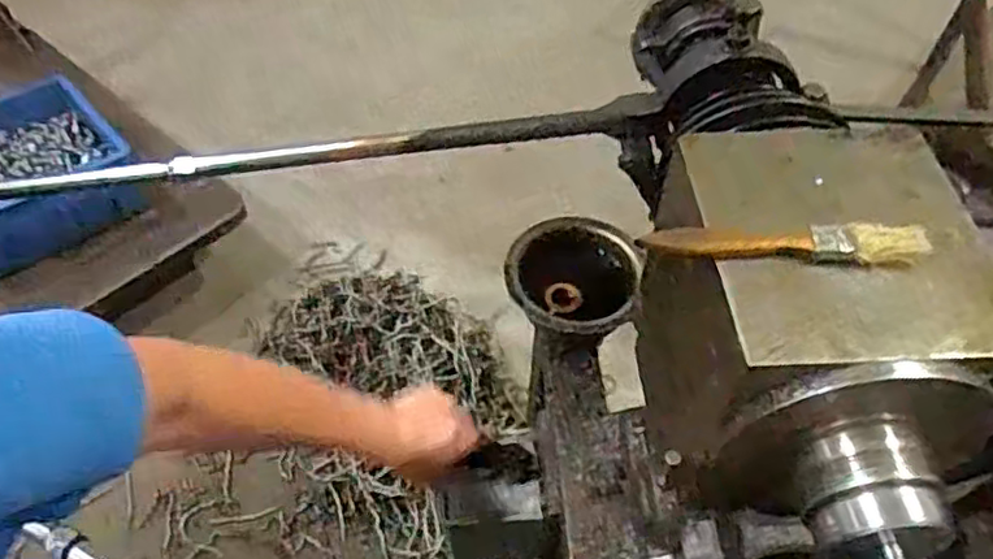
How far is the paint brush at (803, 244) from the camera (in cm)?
42.9
